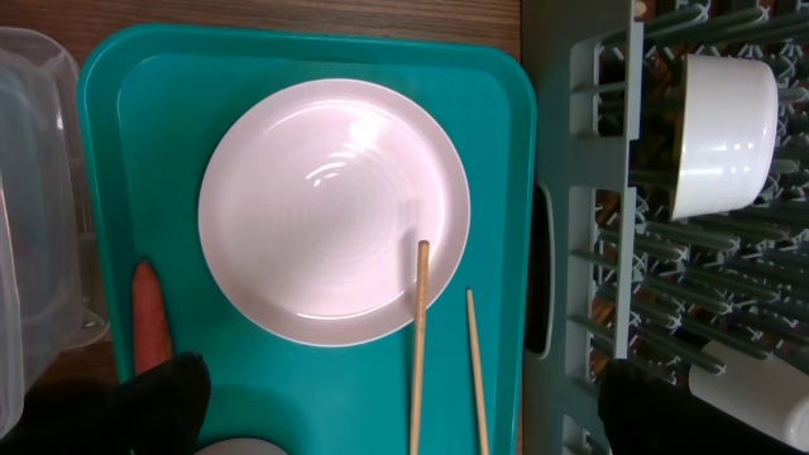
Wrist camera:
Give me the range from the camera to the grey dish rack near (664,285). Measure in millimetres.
376 mm
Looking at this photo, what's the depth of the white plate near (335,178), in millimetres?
295 mm
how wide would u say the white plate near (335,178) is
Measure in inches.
7.3 in
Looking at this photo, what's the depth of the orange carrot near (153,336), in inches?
10.4 in
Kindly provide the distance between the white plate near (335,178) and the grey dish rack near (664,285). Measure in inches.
12.3 in
